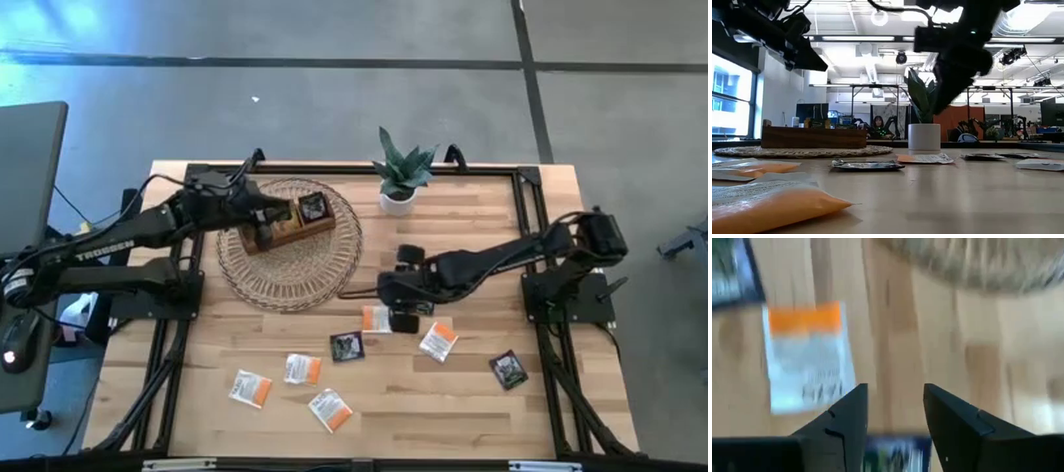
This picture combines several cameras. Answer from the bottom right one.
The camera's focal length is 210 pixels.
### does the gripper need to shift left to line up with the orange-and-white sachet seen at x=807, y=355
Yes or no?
yes

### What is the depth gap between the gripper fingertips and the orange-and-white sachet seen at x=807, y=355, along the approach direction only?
The gripper's remaining advance to be level with the orange-and-white sachet seen at x=807, y=355 is 2.3 in.

